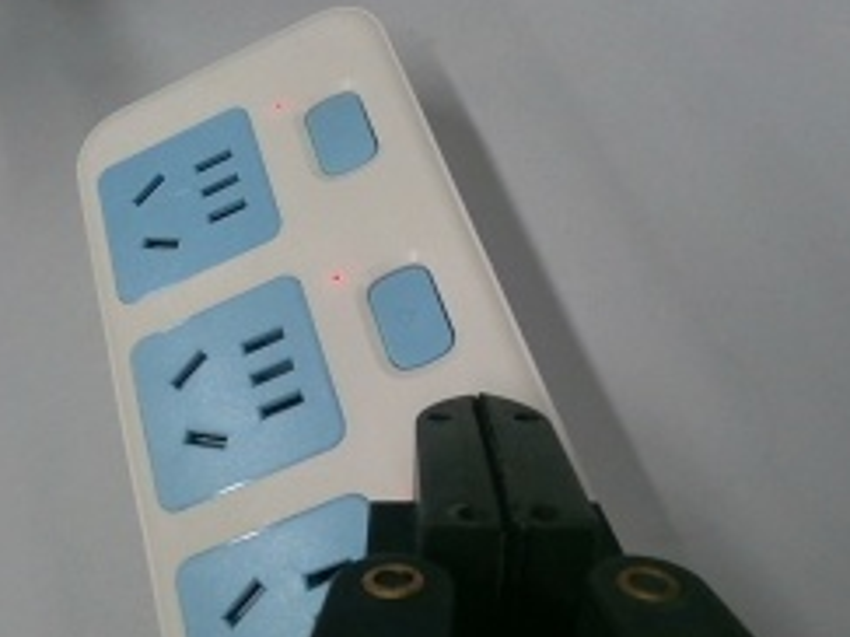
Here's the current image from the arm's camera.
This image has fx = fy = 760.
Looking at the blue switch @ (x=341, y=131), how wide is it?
1.1 cm
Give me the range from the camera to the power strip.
13.1 cm
